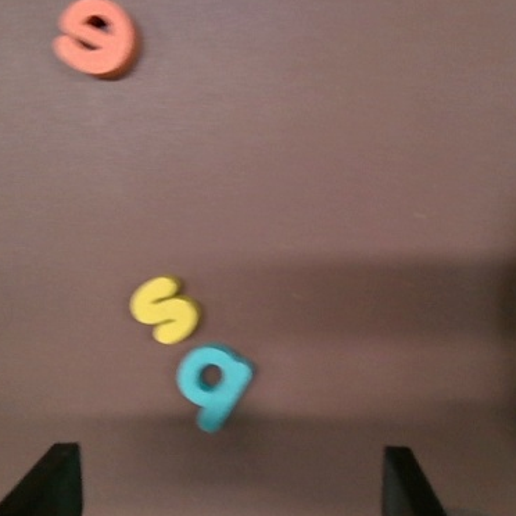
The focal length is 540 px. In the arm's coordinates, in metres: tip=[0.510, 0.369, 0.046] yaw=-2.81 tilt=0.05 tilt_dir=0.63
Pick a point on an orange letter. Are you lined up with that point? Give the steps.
Orange letter: at (97, 45)
Going straight down, the gripper lands at: (250, 397)
Error right in the image ~ -0.051 m
Error up in the image ~ 0.134 m
Image right, in the arm's axes = (cos(yaw), sin(yaw)) = (cos(-2.81), sin(-2.81)) = (-0.946, -0.326)
Image up, in the arm's axes = (-sin(yaw), cos(yaw)) = (0.326, -0.946)
Move = error right * image right + error up * image up = -0.051 * (-0.946, -0.326) + 0.134 * (0.326, -0.946) = (0.092, -0.110) m
Goal = tip + move = (0.510, 0.369) + (0.092, -0.110) = (0.602, 0.259) m
Distance to move = sqrt(0.092**2 + (-0.110)**2) = 0.143 m
Lined up (within 0.02 m)? 0.143 >= 0.02, so no
